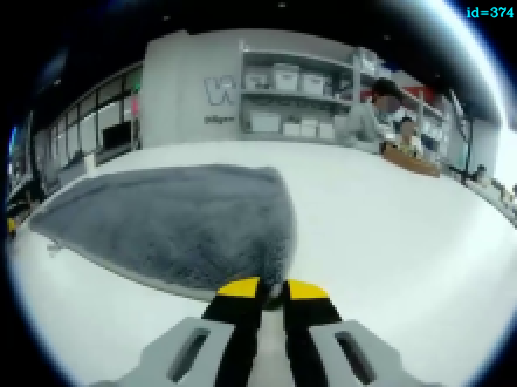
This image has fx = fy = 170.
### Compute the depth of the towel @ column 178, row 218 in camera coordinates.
18.7 cm

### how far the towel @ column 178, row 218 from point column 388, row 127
131.9 cm

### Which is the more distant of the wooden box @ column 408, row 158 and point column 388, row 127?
point column 388, row 127

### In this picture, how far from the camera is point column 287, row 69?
155.7 cm

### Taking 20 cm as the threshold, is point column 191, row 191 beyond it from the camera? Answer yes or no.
yes

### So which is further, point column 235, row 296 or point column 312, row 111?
point column 312, row 111

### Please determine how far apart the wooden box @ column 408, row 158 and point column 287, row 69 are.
169.9 cm

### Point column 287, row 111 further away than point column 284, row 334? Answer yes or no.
yes

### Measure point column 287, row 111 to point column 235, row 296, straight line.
270.7 cm

